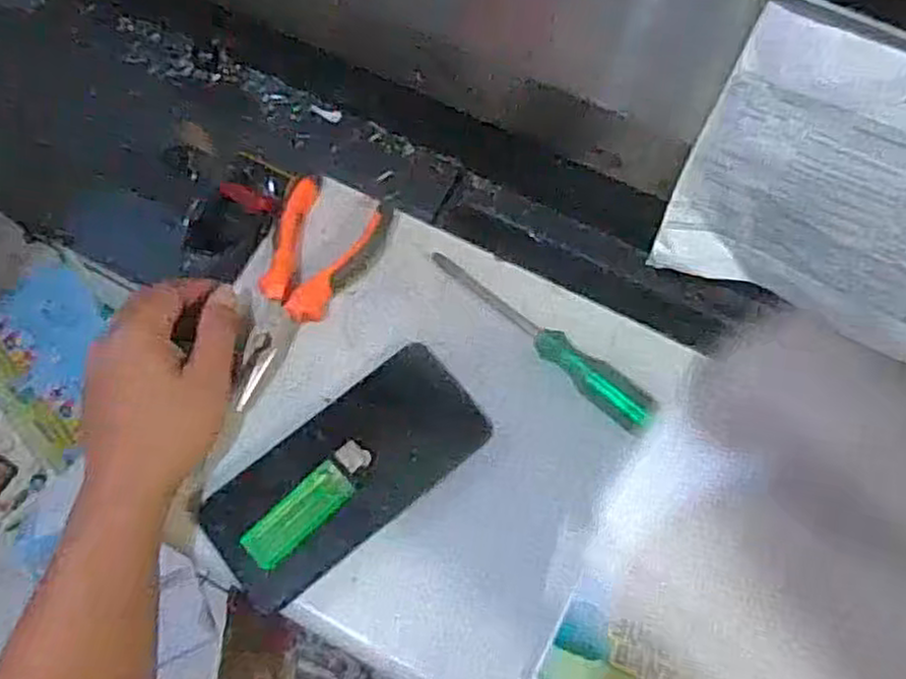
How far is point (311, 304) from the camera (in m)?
0.45
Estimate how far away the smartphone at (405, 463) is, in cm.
42.4
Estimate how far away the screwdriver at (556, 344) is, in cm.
44.1
